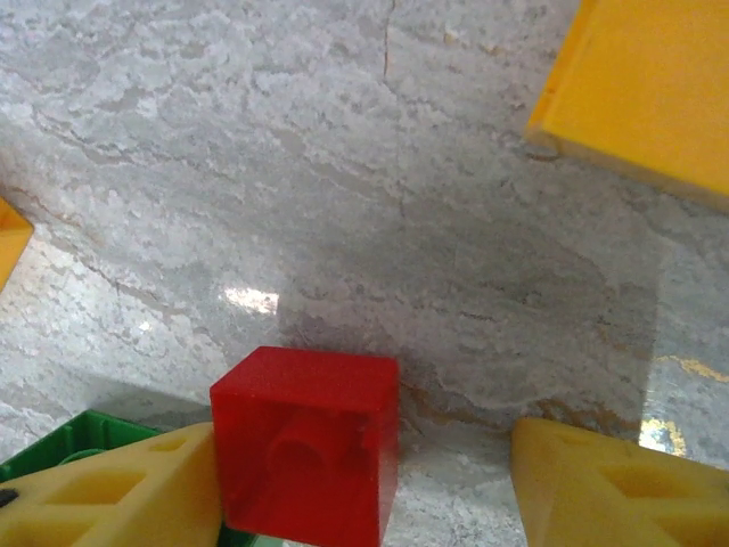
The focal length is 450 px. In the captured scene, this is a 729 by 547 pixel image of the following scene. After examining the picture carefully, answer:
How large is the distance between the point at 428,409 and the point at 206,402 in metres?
0.056

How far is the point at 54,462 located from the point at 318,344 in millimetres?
76

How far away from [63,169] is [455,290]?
0.096m

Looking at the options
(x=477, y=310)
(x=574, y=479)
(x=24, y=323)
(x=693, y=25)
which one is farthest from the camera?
(x=24, y=323)

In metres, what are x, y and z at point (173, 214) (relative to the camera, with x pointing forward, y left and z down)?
(0.101, 0.044, -0.014)

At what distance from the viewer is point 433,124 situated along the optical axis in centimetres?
8.2

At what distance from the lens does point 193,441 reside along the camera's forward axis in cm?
8.0

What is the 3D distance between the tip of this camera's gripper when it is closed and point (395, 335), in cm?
2.3

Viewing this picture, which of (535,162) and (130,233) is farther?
(130,233)

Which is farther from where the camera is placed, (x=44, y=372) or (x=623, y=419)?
(x=44, y=372)

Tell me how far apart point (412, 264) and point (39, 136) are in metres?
0.094

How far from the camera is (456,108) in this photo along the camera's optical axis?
0.264 feet

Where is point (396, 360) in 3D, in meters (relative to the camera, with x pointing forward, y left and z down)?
(0.096, -0.007, 0.019)

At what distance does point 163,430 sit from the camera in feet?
0.389

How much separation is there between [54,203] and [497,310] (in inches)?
4.25

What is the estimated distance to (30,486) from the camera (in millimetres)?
66

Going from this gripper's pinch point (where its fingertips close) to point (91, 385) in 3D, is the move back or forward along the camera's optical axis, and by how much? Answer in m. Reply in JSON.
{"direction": "forward", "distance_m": 0.028}

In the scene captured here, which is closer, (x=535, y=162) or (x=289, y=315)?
(x=535, y=162)

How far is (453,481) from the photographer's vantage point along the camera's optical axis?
0.327 ft

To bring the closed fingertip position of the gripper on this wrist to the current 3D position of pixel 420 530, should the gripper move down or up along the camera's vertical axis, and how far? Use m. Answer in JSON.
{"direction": "down", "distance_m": 0.026}

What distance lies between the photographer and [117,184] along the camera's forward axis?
103mm

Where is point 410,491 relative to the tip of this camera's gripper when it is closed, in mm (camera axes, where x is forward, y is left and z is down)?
(10, -9, 15)

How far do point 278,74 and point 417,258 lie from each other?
45 millimetres

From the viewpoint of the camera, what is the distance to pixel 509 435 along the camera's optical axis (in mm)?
94

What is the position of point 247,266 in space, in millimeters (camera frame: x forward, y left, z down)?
(99, 26, -2)

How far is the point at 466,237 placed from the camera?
8.6 cm

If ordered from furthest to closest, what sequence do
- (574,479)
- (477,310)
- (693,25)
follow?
(477,310)
(574,479)
(693,25)
